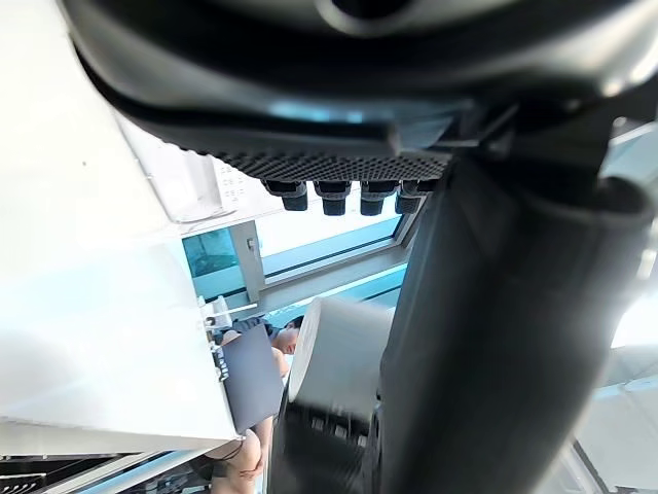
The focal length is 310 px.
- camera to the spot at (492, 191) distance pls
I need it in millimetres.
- ~45 mm.
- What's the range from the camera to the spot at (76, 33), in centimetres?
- ~4.2 cm.
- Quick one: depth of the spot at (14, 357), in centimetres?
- ~18.9 cm.
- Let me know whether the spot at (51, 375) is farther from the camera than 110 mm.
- Yes.
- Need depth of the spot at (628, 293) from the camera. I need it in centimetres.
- ~4.2 cm.
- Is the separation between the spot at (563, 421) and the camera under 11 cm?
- Yes.
